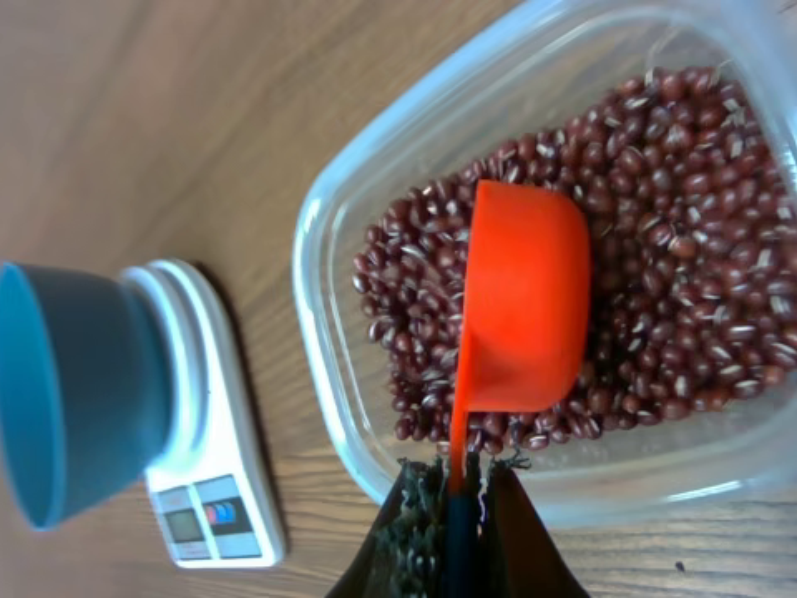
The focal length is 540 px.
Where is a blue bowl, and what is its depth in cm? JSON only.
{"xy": [77, 357], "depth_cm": 29.0}
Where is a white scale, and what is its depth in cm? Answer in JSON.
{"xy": [206, 475], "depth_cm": 35.8}
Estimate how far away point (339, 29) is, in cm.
27.7
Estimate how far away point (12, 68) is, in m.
0.464
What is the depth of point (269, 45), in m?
0.319
